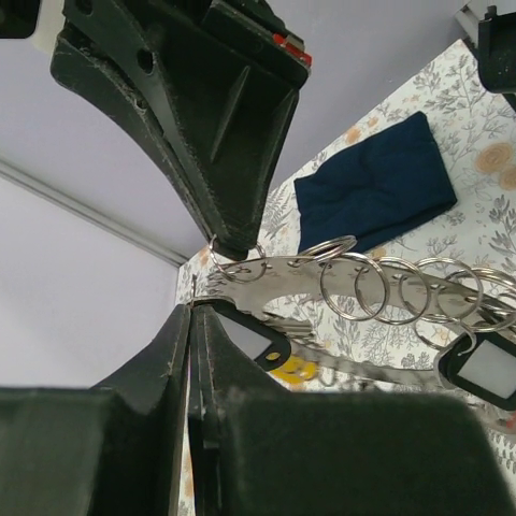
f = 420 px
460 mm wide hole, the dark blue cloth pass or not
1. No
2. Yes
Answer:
2.
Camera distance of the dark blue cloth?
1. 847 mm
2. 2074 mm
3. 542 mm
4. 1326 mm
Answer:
3.
